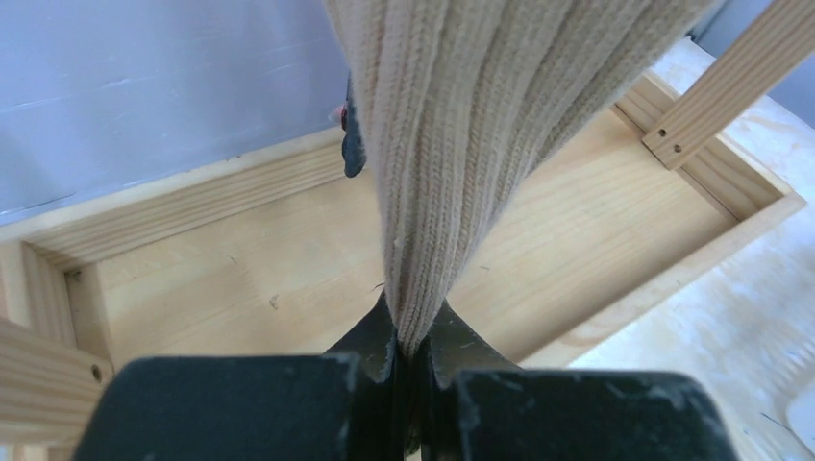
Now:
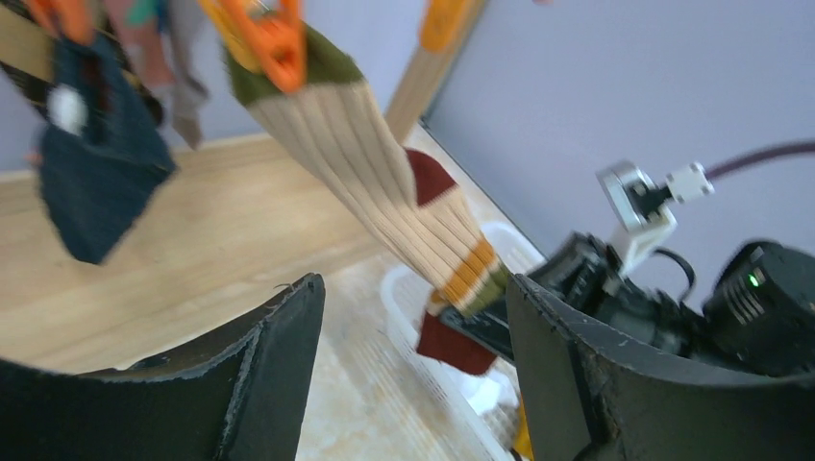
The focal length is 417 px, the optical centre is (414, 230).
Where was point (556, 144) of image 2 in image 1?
out of view
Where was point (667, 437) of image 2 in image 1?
on the gripper
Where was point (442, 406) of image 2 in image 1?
out of view
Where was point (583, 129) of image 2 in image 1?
out of view
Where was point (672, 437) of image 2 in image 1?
on the gripper
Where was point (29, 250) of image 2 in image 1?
[227, 287]
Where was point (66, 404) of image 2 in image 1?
on the gripper
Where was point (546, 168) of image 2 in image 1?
out of view
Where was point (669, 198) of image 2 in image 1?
moved
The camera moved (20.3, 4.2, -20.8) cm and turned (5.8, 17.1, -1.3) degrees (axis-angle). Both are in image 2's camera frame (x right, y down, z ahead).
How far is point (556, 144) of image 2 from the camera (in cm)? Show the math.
In image 1: out of view, so can't triangulate
Depth ≈ 77.5 cm
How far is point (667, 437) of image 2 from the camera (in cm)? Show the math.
In image 1: it moves with the camera, so can't triangulate
Depth ≈ 5.6 cm
